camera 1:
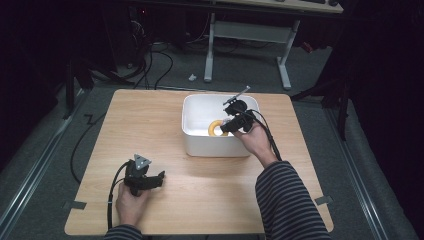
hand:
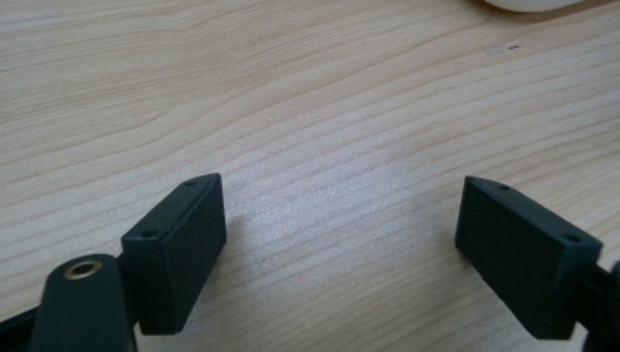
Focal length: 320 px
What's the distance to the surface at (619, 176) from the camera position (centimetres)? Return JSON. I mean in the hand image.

{"value_cm": 11.6}

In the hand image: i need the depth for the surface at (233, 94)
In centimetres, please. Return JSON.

{"value_cm": 13.6}

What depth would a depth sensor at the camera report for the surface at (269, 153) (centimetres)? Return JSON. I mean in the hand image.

{"value_cm": 12.2}

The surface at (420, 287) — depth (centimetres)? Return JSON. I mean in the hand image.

{"value_cm": 10.1}

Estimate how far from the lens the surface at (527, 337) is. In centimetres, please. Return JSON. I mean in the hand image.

{"value_cm": 9.4}

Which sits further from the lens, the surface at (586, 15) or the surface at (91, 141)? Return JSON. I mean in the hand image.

{"value": "surface at (586, 15)"}

